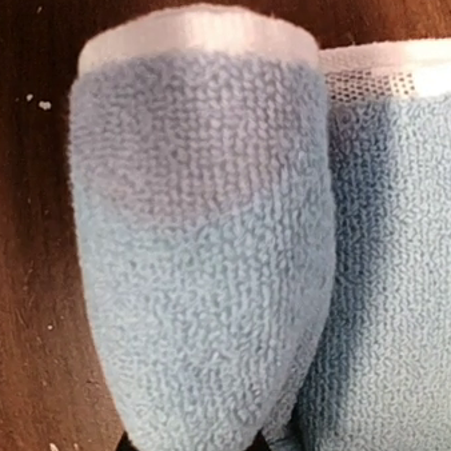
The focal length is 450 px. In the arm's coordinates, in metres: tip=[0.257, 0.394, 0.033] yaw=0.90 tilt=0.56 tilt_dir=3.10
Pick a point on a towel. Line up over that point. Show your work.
Towel: at (202, 175)
Where the gripper would land: (220, 390)
Gap right in the picture ≈ 0.013 m (measured in the arm's xy plane; from this camera angle, the point appears left of the landing spot)
Gap up in the picture ≈ 0.054 m
Picture right, in the arm's axes = (cos(yaw), sin(yaw)) = (cos(0.90), sin(0.90)) = (0.622, 0.783)
Picture up, in the arm's axes = (-sin(yaw), cos(yaw)) = (-0.783, 0.622)
Move = gap right * picture right + gap up * picture up = 0.013 * (0.622, 0.783) + 0.054 * (-0.783, 0.622) = (-0.034, 0.044) m
Target = tip + move = (0.257, 0.394) + (-0.034, 0.044) = (0.223, 0.438) m
Distance to move = sqrt((-0.034)^2 + 0.044^2) = 0.056 m
Lined up to begin with (within 0.02 m)? 0.056 >= 0.02, so no
